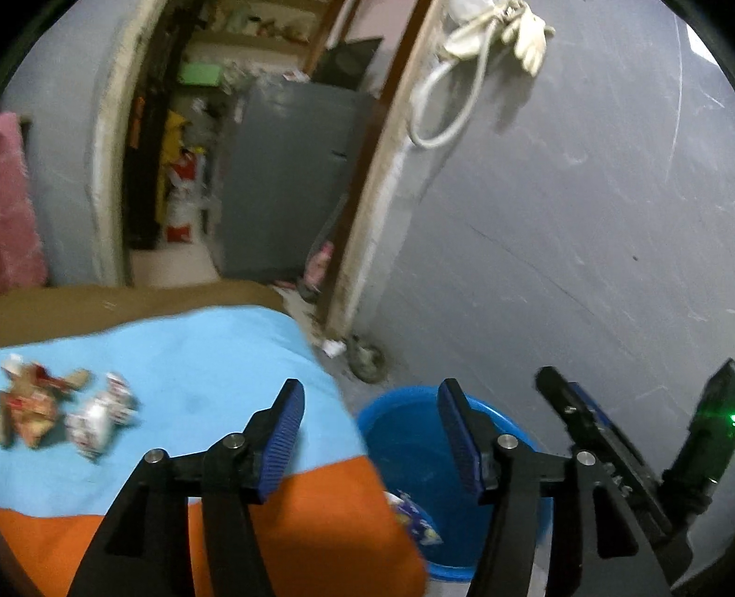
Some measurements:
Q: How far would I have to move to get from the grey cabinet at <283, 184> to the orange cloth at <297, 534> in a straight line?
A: The distance is about 1.043 m.
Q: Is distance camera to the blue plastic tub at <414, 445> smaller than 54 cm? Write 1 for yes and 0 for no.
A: 1
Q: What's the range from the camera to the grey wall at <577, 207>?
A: The depth is 0.433 m.
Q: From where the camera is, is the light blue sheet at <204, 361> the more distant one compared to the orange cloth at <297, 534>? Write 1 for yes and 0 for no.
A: 1
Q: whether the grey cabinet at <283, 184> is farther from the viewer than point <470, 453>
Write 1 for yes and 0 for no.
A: 1
